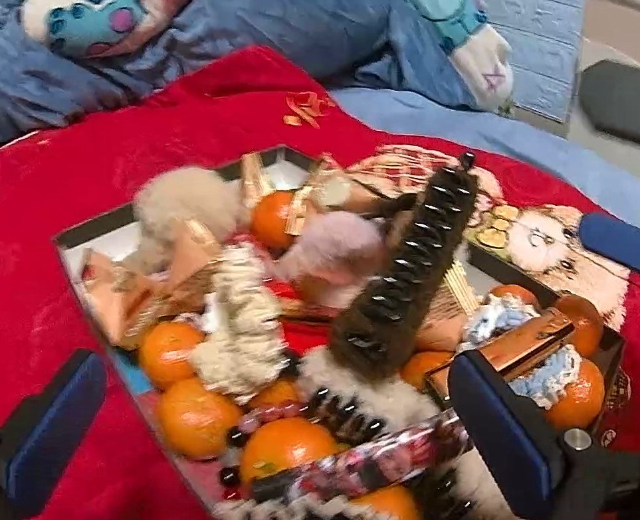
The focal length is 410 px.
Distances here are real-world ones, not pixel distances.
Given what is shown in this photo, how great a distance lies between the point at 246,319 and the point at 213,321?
4.9 centimetres

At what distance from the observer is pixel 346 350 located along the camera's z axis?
0.479 ft

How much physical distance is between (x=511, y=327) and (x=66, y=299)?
27.7 cm

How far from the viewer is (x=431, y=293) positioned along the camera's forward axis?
17.0 centimetres

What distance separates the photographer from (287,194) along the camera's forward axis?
0.269 m

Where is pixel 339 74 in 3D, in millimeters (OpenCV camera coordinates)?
(38, -315, 647)

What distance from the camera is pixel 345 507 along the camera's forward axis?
11.2 centimetres

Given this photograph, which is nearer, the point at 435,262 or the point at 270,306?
the point at 270,306

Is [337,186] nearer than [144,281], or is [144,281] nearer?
[144,281]

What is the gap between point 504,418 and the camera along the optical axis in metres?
0.081

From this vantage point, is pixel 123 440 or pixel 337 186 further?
pixel 337 186

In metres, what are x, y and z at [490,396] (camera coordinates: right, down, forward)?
(0.042, 0.033, 0.089)

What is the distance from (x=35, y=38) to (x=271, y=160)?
1.439 ft

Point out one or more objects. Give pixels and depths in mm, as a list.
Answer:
- shallow tray (90,234): 259 mm
- blue sheet (526,132): 543 mm
- rumpled blue duvet (276,16): 509 mm

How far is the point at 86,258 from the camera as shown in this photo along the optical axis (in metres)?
0.194

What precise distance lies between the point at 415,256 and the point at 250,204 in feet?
0.504

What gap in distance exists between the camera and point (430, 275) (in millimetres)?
170

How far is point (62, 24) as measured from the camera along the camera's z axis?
43.0cm
